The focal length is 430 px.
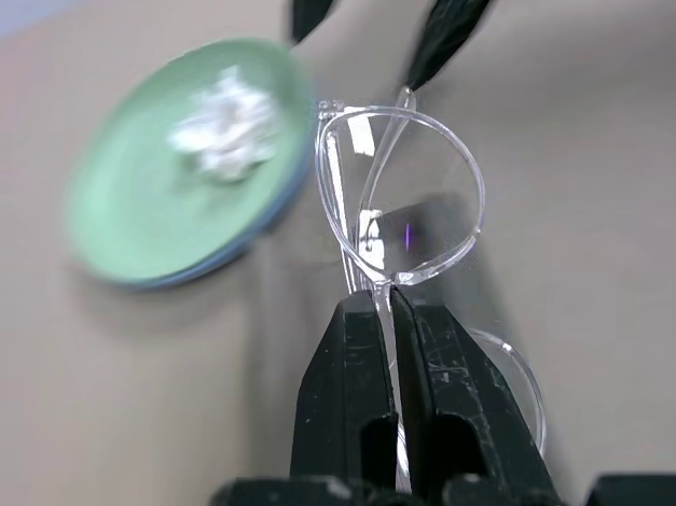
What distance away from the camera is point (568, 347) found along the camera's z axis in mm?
175

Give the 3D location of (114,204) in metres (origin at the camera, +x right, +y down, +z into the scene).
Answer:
(-0.161, -0.036, 0.309)

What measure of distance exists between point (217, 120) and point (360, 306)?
0.247 metres

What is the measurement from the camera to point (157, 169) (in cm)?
31.8

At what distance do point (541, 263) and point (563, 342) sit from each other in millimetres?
37

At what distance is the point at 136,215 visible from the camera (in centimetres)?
29.8

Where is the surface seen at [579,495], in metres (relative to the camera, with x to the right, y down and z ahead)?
(0.088, 0.089, 0.154)

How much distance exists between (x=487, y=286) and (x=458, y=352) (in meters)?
0.134

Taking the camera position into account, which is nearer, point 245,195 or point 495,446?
point 495,446

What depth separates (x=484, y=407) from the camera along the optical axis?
0.205ft

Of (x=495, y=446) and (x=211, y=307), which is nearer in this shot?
(x=495, y=446)

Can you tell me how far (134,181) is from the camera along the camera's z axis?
1.048 ft

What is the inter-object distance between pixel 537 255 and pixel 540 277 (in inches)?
0.42

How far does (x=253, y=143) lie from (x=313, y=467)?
24.8 centimetres

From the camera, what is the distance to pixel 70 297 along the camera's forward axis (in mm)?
308

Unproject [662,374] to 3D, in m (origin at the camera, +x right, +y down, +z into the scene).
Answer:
(0.123, 0.046, 0.160)

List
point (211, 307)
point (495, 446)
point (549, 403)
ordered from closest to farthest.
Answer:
1. point (495, 446)
2. point (549, 403)
3. point (211, 307)

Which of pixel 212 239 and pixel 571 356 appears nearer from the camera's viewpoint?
pixel 571 356

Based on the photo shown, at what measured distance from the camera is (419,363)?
0.070 m

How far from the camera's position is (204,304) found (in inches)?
9.97

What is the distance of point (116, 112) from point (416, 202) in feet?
0.924

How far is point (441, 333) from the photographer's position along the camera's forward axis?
0.249 feet

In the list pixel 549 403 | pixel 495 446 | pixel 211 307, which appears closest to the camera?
pixel 495 446
